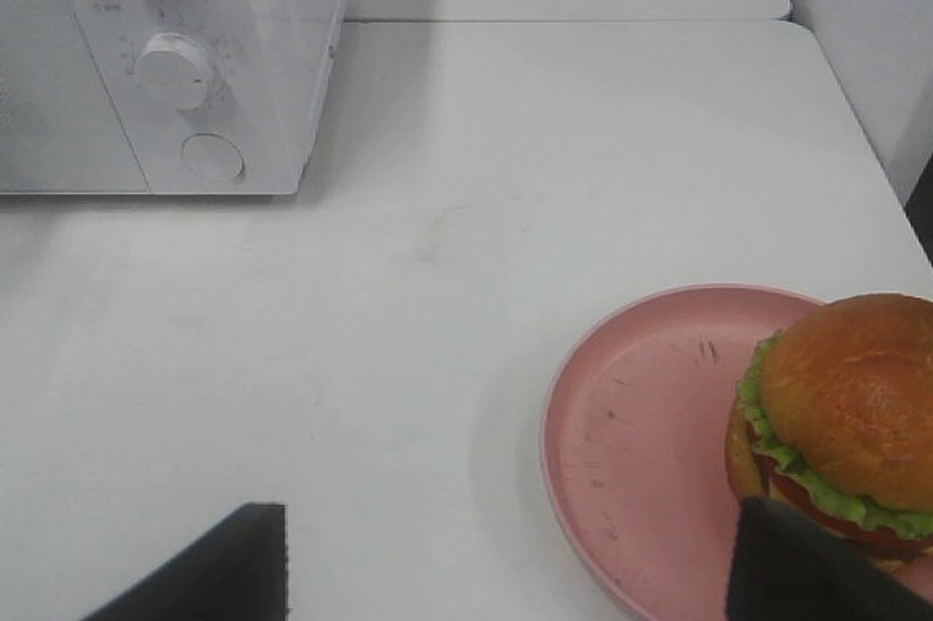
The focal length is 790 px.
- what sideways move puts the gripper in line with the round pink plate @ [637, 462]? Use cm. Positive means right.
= 6.9
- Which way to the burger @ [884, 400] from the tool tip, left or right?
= right
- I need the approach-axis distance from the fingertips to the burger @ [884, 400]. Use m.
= 0.169
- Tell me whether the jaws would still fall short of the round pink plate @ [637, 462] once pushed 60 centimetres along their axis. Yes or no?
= No
